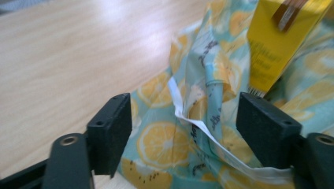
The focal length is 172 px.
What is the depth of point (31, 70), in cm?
24.1
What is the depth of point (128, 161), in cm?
14.6
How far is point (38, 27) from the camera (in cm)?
31.0
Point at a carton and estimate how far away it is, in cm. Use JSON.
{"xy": [276, 47], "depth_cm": 14.0}
